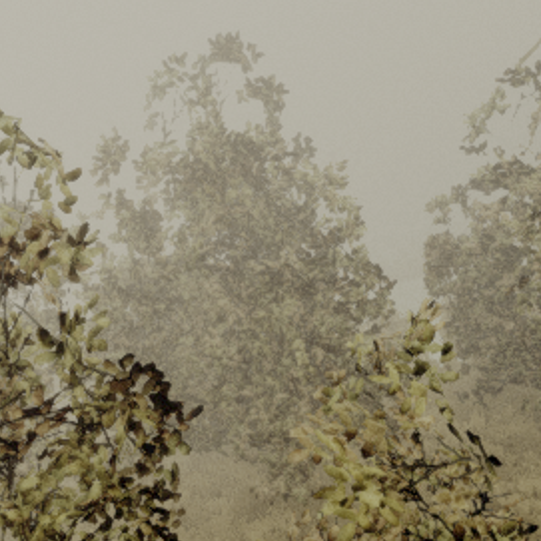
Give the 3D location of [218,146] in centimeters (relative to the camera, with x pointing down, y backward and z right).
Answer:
(-171, -894, -74)

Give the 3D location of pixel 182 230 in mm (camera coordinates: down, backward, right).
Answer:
(-618, -10113, -1409)

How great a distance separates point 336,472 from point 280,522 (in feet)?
24.6

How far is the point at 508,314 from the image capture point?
10922 millimetres

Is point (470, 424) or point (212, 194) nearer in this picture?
point (212, 194)

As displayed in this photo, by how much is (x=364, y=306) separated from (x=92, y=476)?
20.9ft

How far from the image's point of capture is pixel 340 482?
1.51 metres

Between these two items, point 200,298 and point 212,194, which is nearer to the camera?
point 212,194

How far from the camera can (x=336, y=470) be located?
4.79 ft

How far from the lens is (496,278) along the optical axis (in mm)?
11440

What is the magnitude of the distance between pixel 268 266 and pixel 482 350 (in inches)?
167

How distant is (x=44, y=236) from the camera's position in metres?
2.34

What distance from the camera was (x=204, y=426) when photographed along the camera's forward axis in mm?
10840

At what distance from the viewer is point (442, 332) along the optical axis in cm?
1774

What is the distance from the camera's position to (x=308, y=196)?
10.6m

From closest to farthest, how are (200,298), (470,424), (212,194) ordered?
(212,194)
(200,298)
(470,424)

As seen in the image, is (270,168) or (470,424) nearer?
(270,168)

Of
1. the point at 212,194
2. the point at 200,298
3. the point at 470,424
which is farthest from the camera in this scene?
the point at 470,424

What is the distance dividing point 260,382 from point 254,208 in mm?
2691

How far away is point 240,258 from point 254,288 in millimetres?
1108

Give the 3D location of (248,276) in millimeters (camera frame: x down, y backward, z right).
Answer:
(120, -11045, -399)

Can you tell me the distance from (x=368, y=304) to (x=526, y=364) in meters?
3.91

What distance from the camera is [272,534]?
9015 millimetres
